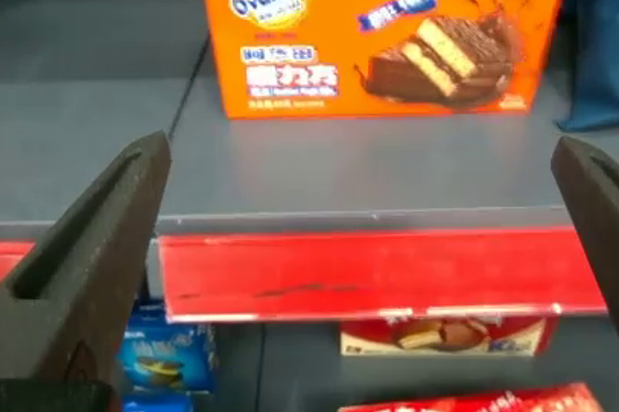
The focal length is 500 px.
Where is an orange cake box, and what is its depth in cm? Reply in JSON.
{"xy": [384, 11], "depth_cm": 25.2}
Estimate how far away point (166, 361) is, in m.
0.54
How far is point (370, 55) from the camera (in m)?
0.27
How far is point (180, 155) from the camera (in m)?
0.26
